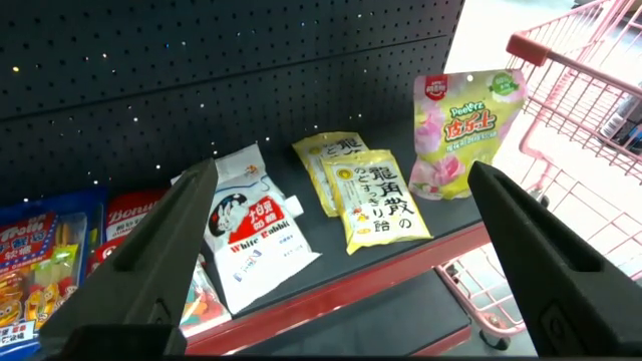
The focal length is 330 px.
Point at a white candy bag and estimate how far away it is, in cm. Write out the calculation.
Pixel: (255, 240)
Opposite edges: (209, 246), (285, 203)
Span in pixels = sqrt((285 - 209)**2 + (246 - 203)**2) = 87 px
Real span ~ 12.2 cm
Depth = focal length * real span / span in pixels = 330 * 12.2 / 87 = 46.3 cm
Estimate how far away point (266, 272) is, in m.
0.44
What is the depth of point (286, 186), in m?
0.57
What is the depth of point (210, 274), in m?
0.44
